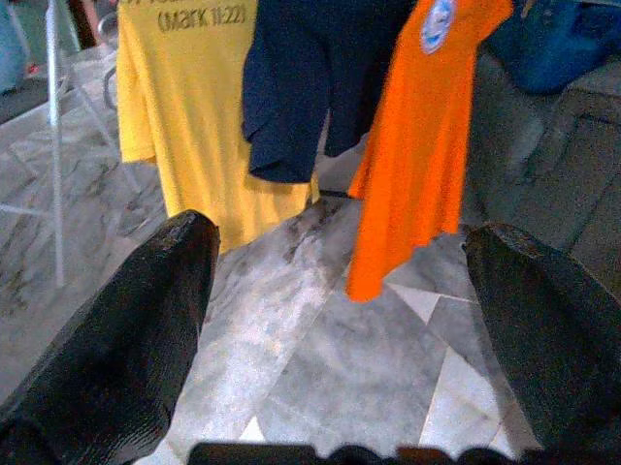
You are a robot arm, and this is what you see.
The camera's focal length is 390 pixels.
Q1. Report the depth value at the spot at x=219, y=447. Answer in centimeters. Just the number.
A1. 5.1

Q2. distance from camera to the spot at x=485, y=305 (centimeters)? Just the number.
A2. 9.4

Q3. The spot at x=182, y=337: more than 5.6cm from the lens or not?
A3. Yes

